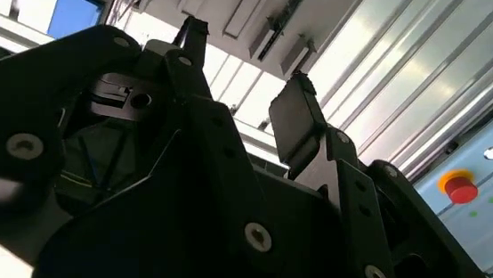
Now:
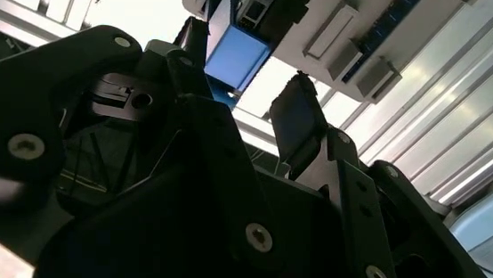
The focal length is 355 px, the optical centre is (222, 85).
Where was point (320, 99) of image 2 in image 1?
[249, 80]
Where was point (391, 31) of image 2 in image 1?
[298, 7]
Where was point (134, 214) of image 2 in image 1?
on the gripper
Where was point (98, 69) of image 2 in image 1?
on the gripper
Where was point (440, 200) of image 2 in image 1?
hidden
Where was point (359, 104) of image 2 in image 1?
hidden
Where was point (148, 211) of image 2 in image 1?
on the gripper
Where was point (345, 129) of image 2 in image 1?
hidden
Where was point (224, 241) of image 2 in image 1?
on the gripper
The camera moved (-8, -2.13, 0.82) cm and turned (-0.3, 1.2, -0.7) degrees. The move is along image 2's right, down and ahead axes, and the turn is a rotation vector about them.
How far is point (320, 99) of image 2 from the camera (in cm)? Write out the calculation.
Match in image 1: (249, 80)
Lens distortion: small
With the camera's turn undone = (249, 80) rotated by (0.3, -1.2, 0.7) degrees = (242, 78)
Parallax in x = 242 − 320 = -78 px
Pixels from centre = 242 − 222 = 20 px
Depth = (focal length × move right − pixels from centre × move ahead) ÷ parallax = (355 × (-8) − 20 × 0.82) ÷ (-78) = (-2840 − 16.4) ÷ (-78) = -2856.4 ÷ (-78) = 36.6 cm
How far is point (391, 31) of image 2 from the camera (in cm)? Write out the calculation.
Match in image 1: (298, 7)
Lens distortion: small
With the camera's turn undone = (298, 7) rotated by (0.3, -1.2, 0.7) degrees = (291, 6)
Parallax in x = 291 − 391 = -100 px
Pixels from centre = 291 − 222 = 69 px
Depth = (focal length × move right − pixels from centre × move ahead) ÷ parallax = (355 × (-8) − 69 × 0.82) ÷ (-100) = (-2840 − 56.58) ÷ (-100) = -2896.58 ÷ (-100) = 29.0 cm
